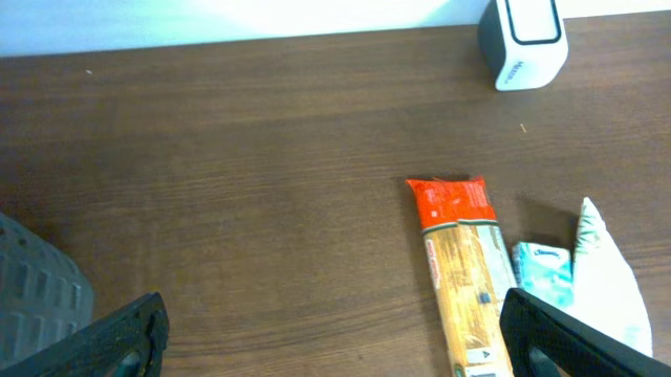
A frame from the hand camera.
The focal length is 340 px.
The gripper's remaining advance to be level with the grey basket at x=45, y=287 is twelve centimetres.
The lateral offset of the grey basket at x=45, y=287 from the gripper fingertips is twenty-two centimetres left.
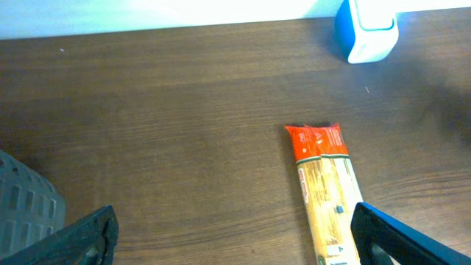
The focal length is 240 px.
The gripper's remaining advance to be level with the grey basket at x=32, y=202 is thirteen centimetres.
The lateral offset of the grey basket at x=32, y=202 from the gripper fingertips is twenty-two centimetres left.
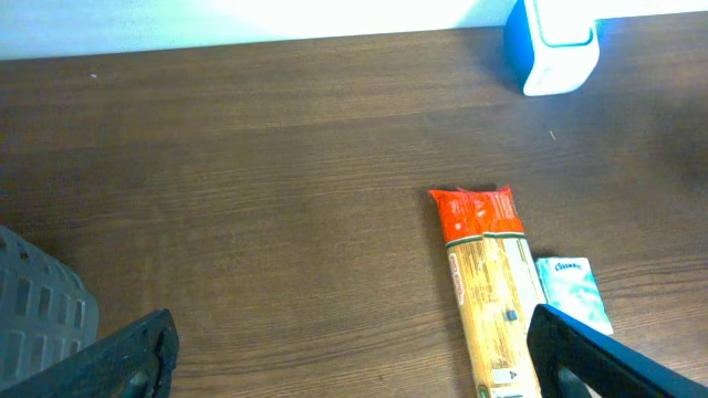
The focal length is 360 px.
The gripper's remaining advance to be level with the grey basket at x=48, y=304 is thirteen centimetres.
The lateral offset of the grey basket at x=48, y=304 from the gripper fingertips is twenty-two centimetres left.
